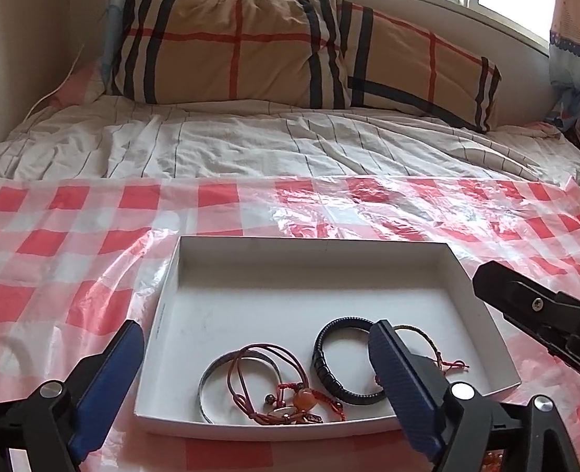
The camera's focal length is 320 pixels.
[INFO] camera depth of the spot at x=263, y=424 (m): 0.185
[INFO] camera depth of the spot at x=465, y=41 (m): 0.855
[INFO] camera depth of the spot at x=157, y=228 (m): 0.372
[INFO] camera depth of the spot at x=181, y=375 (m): 0.218
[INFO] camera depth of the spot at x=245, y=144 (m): 0.615
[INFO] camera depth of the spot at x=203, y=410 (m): 0.197
